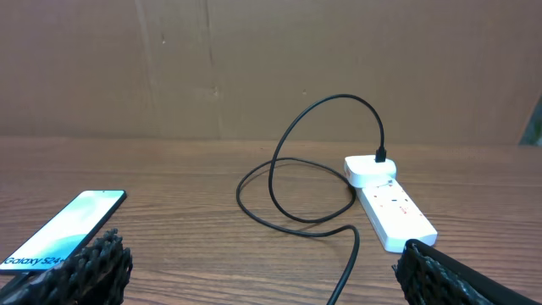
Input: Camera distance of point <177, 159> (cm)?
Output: Maybe 55.5cm.
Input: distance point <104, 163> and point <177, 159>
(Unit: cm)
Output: About 14.7cm.
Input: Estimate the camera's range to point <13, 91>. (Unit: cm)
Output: 65.6cm from the camera.
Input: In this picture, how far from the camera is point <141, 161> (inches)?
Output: 21.8in or so.
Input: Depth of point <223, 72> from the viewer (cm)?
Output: 57.6cm or so.
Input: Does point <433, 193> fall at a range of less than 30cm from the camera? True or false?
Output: false
